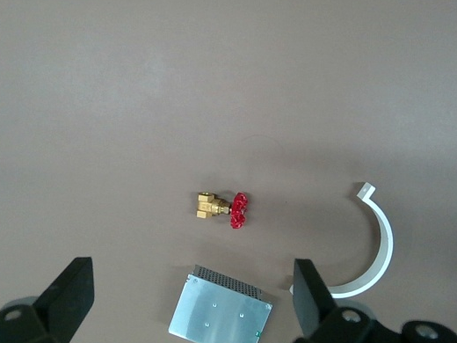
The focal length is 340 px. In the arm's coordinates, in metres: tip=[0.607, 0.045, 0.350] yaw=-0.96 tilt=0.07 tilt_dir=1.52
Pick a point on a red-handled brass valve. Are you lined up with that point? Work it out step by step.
Red-handled brass valve: pixel (222, 207)
Going straight down, the gripper lands at: (221, 179)
Error right in the image ~ 0.002 m
Error up in the image ~ -0.039 m
Image right, in the arm's axes = (cos(yaw), sin(yaw)) = (cos(-0.96), sin(-0.96)) = (0.574, -0.819)
Image up, in the arm's axes = (-sin(yaw), cos(yaw)) = (0.819, 0.574)
Move = error right * image right + error up * image up = 0.002 * (0.574, -0.819) + (-0.039) * (0.819, 0.574) = (-0.031, -0.024) m
Target = tip + move = (0.607, 0.045) + (-0.031, -0.024) = (0.576, 0.021) m
Distance to move = sqrt((-0.031)**2 + (-0.024)**2) = 0.039 m
Lined up (within 0.02 m)? 0.039 >= 0.02, so no
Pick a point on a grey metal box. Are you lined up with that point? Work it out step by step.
Grey metal box: pixel (221, 317)
Going straight down, the gripper lands at: (221, 179)
Error right in the image ~ -0.005 m
Error up in the image ~ -0.198 m
Image right, in the arm's axes = (cos(yaw), sin(yaw)) = (cos(-0.96), sin(-0.96)) = (0.574, -0.819)
Image up, in the arm's axes = (-sin(yaw), cos(yaw)) = (0.819, 0.574)
Move = error right * image right + error up * image up = -0.005 * (0.574, -0.819) + (-0.198) * (0.819, 0.574) = (-0.165, -0.110) m
Target = tip + move = (0.607, 0.045) + (-0.165, -0.110) = (0.442, -0.065) m
Distance to move = sqrt((-0.165)**2 + (-0.110)**2) = 0.198 m
Lined up (within 0.02 m)? 0.198 >= 0.02, so no
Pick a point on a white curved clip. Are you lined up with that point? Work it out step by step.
White curved clip: pixel (386, 251)
Going straight down, the gripper lands at: (221, 179)
Error right in the image ~ 0.236 m
Error up in the image ~ -0.108 m
Image right, in the arm's axes = (cos(yaw), sin(yaw)) = (cos(-0.96), sin(-0.96)) = (0.574, -0.819)
Image up, in the arm's axes = (-sin(yaw), cos(yaw)) = (0.819, 0.574)
Move = error right * image right + error up * image up = 0.236 * (0.574, -0.819) + (-0.108) * (0.819, 0.574) = (0.047, -0.255) m
Target = tip + move = (0.607, 0.045) + (0.047, -0.255) = (0.654, -0.210) m
Distance to move = sqrt(0.047**2 + (-0.255)**2) = 0.259 m
Lined up (within 0.02 m)? 0.259 >= 0.02, so no
